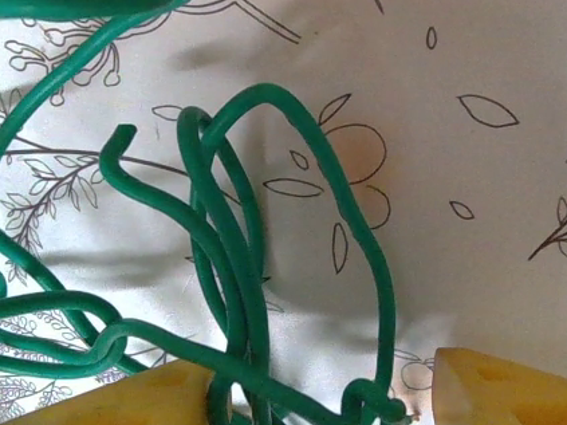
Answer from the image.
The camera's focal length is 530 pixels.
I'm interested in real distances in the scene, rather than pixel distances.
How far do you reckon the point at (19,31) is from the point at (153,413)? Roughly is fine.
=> 8 centimetres.
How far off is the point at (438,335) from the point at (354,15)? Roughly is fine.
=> 6 centimetres.
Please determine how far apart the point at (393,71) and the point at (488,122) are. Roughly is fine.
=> 2 centimetres.
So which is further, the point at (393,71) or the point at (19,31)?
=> The point at (19,31).
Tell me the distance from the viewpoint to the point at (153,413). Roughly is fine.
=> 7 centimetres.
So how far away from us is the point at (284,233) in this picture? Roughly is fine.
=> 10 centimetres.
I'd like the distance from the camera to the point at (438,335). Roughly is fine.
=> 10 centimetres.
